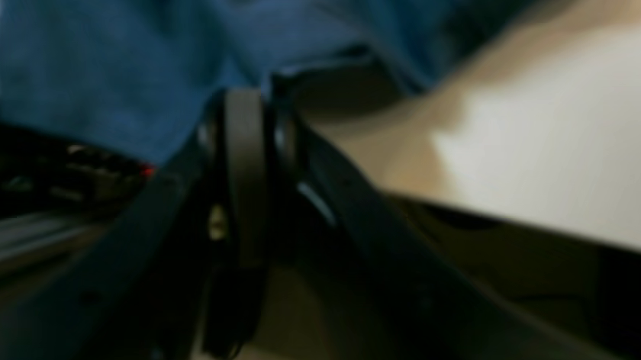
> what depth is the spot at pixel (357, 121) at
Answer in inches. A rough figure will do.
The depth is 6 inches.
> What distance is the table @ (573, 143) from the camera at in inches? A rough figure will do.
Roughly 6 inches from the viewpoint.
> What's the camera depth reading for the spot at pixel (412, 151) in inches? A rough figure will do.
It's roughly 6 inches from the lens.
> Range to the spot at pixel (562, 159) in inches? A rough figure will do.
The spot at pixel (562, 159) sits about 6 inches away.
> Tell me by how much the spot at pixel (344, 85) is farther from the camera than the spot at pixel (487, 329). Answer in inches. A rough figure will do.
Looks like 4 inches.
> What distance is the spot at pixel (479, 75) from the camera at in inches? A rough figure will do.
The depth is 6 inches.
